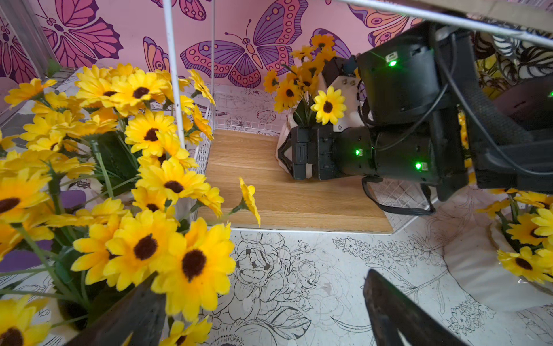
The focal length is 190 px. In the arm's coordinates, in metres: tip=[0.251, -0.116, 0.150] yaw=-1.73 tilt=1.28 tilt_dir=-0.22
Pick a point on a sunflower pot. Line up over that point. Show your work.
Sunflower pot: pixel (490, 287)
Going straight down, the gripper lands at: (239, 332)
Error right in the picture ~ 0.299 m
Error up in the picture ~ 0.042 m
Picture right, in the arm's axes = (cos(yaw), sin(yaw)) = (cos(-1.73), sin(-1.73)) = (-0.159, -0.987)
Picture up, in the arm's axes = (-sin(yaw), cos(yaw)) = (0.987, -0.159)
Move = error right * picture right + error up * picture up = 0.299 * (-0.159, -0.987) + 0.042 * (0.987, -0.159) = (-0.006, -0.302) m
New position = tip + move = (0.251, -0.116) + (-0.006, -0.302) = (0.245, -0.418) m
Length of the move = sqrt((-0.006)**2 + (-0.302)**2) = 0.302 m
Already lined up (within 0.02 m)? 0.302 >= 0.02, so no
